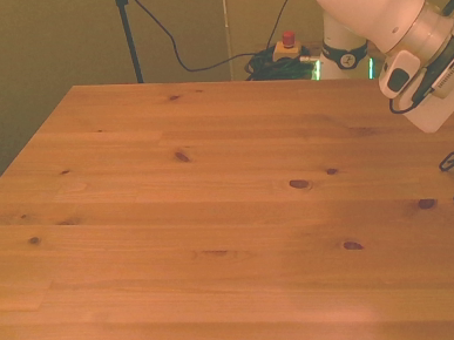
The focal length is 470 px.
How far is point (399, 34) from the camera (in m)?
0.579
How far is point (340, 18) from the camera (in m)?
0.597
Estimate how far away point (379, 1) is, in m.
0.569
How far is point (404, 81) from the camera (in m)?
0.607
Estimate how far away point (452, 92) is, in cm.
61.8
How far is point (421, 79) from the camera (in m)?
0.608
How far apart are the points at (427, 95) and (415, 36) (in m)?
0.093
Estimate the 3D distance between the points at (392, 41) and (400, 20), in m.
0.028
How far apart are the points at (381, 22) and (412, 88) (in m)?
0.100
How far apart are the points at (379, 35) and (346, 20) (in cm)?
4.6
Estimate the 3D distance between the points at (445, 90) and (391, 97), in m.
0.072
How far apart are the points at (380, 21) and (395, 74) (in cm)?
7.3
